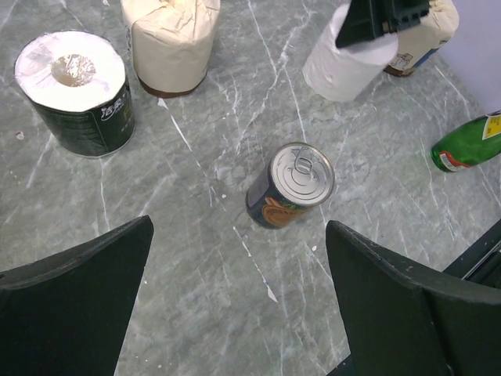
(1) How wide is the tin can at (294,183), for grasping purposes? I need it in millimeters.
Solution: 68 mm
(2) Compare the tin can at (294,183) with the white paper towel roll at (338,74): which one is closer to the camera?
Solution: the tin can
